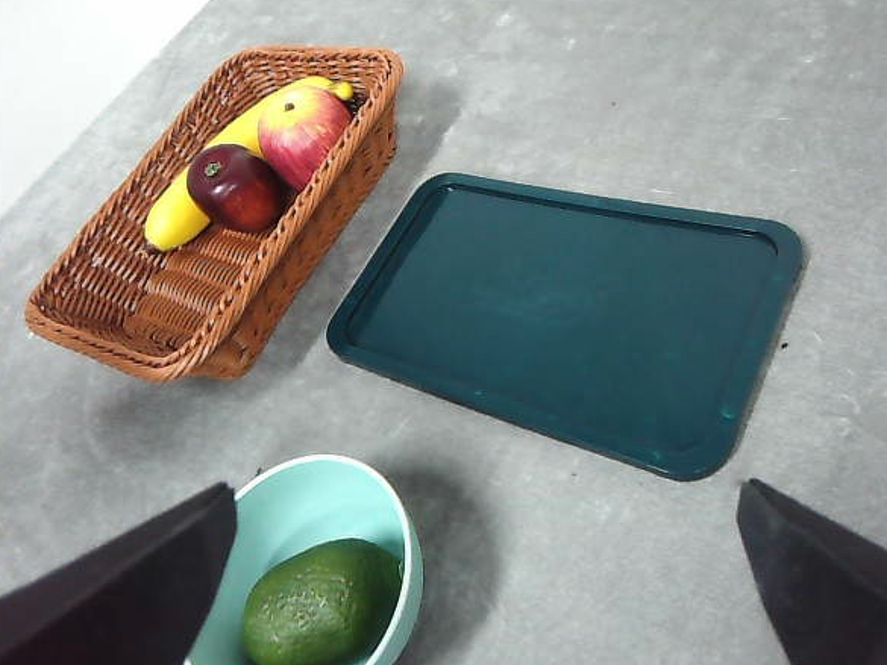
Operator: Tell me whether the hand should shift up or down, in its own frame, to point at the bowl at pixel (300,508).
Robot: Down.
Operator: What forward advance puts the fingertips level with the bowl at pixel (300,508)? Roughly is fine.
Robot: 20 centimeters.
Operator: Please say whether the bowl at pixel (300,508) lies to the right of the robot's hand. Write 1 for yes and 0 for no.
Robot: 0
